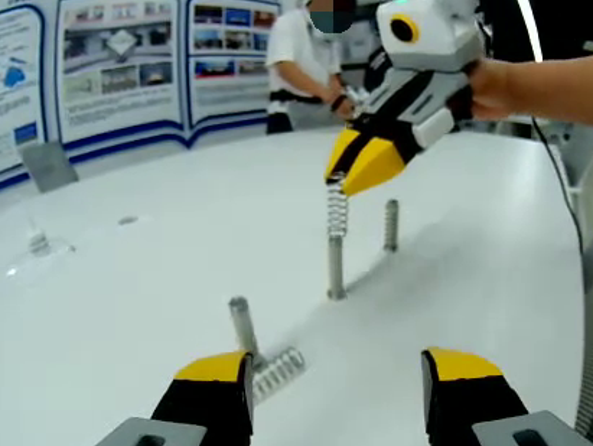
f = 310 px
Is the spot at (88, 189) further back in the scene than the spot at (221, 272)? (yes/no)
yes
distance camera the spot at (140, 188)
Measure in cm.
65.8 cm
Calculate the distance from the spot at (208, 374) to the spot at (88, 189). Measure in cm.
83.8 cm
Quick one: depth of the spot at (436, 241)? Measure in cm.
34.0 cm
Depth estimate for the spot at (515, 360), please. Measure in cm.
16.3 cm
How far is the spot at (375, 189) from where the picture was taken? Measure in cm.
53.1 cm
